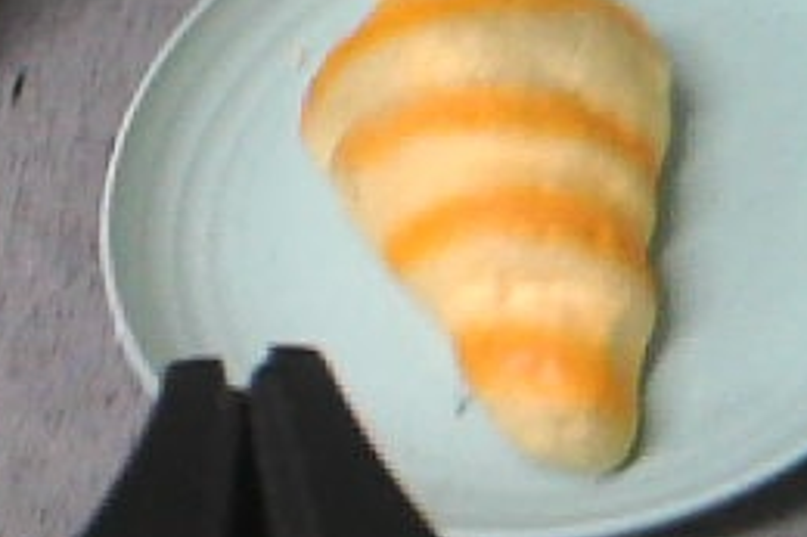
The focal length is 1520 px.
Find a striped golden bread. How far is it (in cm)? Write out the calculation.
Pixel: (488, 119)
Edges: (404, 279), (669, 99)
Span in pixels = sqrt((669 - 404)^2 + (279 - 99)^2) = 320 px
Actual span: about 7.2 cm
Depth = focal length * actual span / span in pixels = 1520 * 7.2 / 320 = 34.2 cm
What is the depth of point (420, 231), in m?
0.323
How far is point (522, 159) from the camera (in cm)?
31.6
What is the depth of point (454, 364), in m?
0.335
